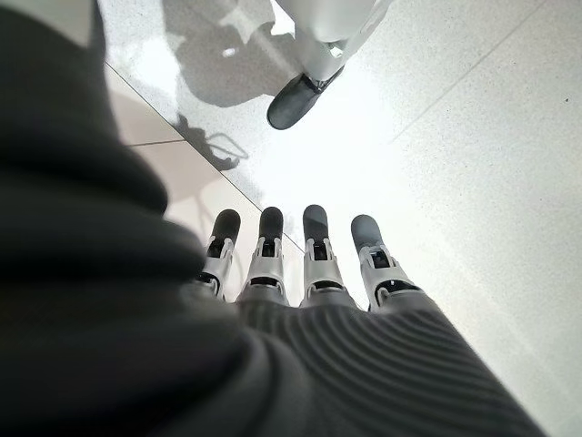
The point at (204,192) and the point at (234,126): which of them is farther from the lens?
That would be the point at (234,126).
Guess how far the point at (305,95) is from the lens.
About 486 mm from the camera.
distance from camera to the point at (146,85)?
Close to 481 mm.
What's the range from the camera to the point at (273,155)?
It's 526 mm away.
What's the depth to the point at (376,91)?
523 mm or so.
